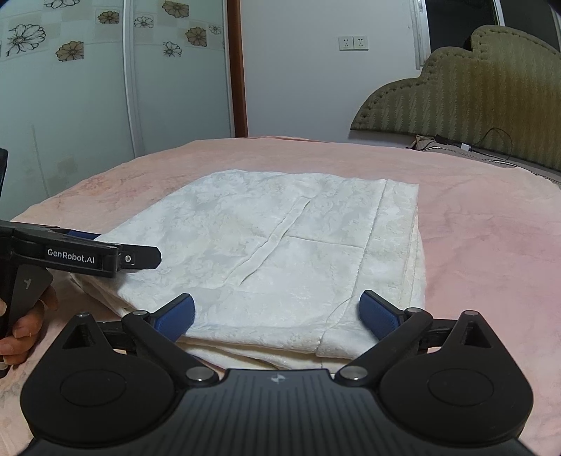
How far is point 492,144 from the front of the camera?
3.185 feet

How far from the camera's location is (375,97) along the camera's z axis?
1204 millimetres

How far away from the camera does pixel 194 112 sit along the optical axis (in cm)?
130.7

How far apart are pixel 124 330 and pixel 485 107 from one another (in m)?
1.57

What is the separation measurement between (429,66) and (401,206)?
134.4 centimetres

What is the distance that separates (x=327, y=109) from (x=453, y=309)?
4.854ft

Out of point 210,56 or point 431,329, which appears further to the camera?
point 210,56

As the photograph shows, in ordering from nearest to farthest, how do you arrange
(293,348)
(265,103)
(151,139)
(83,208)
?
1. (293,348)
2. (83,208)
3. (151,139)
4. (265,103)

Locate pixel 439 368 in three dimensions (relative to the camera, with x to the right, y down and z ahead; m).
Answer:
(0.041, 0.034, 0.051)

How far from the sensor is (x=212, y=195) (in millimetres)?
278

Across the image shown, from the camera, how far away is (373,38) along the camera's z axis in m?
1.07

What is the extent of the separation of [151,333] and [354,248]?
0.482 ft

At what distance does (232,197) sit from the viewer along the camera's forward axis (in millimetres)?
265

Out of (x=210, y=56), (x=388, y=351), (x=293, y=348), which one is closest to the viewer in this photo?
(x=388, y=351)

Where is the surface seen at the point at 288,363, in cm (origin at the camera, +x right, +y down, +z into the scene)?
(0.5, 6.1, 11.4)

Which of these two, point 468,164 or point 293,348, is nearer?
point 293,348

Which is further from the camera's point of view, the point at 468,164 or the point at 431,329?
the point at 468,164

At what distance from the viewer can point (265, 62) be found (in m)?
1.42

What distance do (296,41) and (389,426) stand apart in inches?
68.12

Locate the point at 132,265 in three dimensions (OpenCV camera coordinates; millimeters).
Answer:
(-109, 22, 174)

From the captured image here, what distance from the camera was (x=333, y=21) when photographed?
1.12 meters

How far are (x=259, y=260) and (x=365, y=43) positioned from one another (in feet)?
4.96

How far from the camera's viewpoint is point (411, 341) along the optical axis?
0.224ft
